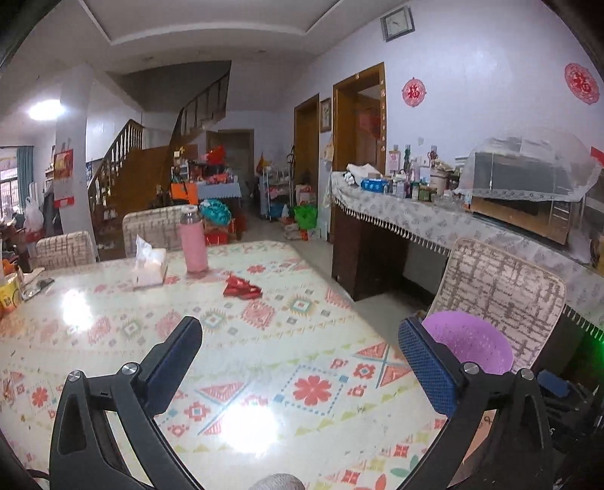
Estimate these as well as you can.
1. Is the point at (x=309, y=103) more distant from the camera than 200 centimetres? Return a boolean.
True
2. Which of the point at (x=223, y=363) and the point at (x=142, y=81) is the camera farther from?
The point at (x=142, y=81)
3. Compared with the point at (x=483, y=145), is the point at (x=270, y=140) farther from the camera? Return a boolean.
True
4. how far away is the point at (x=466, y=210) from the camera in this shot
93.7 centimetres
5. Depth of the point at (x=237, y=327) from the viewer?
40.8 centimetres
